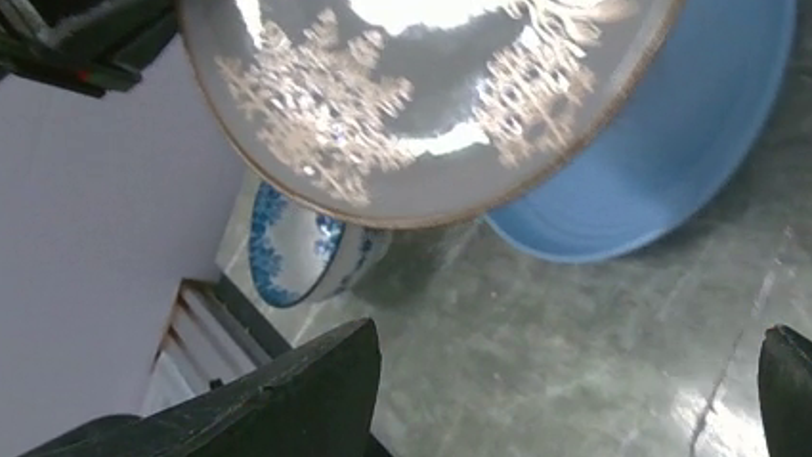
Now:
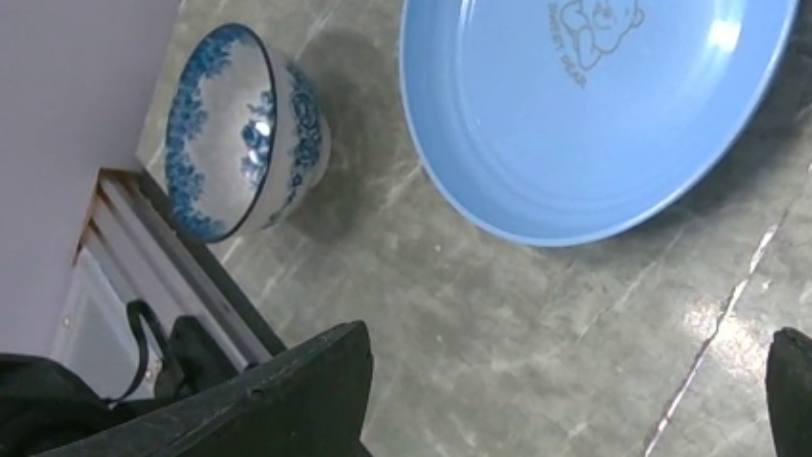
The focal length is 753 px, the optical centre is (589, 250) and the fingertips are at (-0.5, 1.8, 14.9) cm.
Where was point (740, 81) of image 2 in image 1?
[745, 103]
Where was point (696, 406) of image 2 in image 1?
[738, 394]
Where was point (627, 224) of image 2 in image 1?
[659, 233]
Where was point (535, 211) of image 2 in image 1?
[576, 239]
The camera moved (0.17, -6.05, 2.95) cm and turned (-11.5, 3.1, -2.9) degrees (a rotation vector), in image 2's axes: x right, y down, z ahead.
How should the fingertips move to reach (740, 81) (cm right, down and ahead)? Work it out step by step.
Match in image 1: (745, 103)
Lens distortion: small
Without the rotation = (745, 103) rotated by (11.5, -3.1, 2.9) degrees = (723, -52)
Disparity in y = -52 - 81 = -133 px
Pixels from centre = -52 - 250 = -302 px
Depth = (focal length × move down - pixels from centre × move ahead) / disparity = (753 × (-6.05) - (-302) × 2.95) / (-133) = (-4555.65 - (-890.9)) / (-133) = -3664.75 / (-133) = 27.6 cm
Right of the camera = (x - centre x) × depth / focal length = (740 - 589) × 27.6 / 753 = 5.5 cm
Down from the camera = (y - centre y) × depth / focal length = (81 - 250) × 27.6 / 753 = -6.2 cm
From the fingertips = (right, down, depth) - fingertips = (5.5, -6.2, 27.6) - (-0.5, 1.8, 14.9) = (6.0, -8.0, 12.7) cm
Between the fingers? no
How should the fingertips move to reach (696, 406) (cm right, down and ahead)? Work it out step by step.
Match in image 1: (738, 394)
Lens distortion: small
Without the rotation = (738, 394) rotated by (11.5, -3.1, 2.9) degrees = (690, 247)
Disparity in y = 247 - 406 = -159 px
Pixels from centre = 247 - 250 = -3 px
Depth = (focal length × move down - pixels from centre × move ahead) / disparity = (753 × (-6.05) - (-3) × 2.95) / (-159) = (-4555.65 - (-8.85)) / (-159) = -4546.8 / (-159) = 28.6 cm
Right of the camera = (x - centre x) × depth / focal length = (696 - 589) × 28.6 / 753 = 4.1 cm
Down from the camera = (y - centre y) × depth / focal length = (406 - 250) × 28.6 / 753 = 5.9 cm
From the fingertips = (right, down, depth) - fingertips = (4.1, 5.9, 28.6) - (-0.5, 1.8, 14.9) = (4.6, 4.1, 13.7) cm
Between the fingers? no
